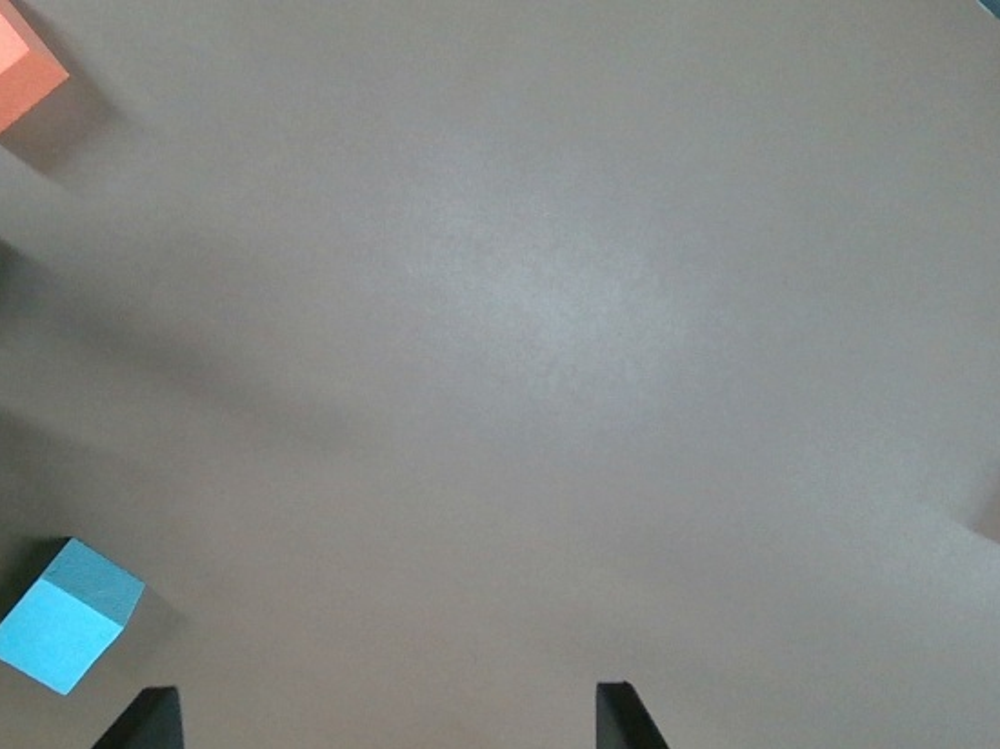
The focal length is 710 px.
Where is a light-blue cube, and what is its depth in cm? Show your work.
Location: (75, 609)
Endpoints: (30, 589), (103, 649)
Size in pixels = √((103 - 30)² + (649 - 589)²) = 94 px
Physical size ≈ 5.7 cm
Distance from the camera = focal length · physical size / size in pixels = 710 · 5.7 / 94 = 43.1 cm
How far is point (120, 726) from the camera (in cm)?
13.0
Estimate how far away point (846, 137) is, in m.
0.48
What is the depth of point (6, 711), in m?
0.50
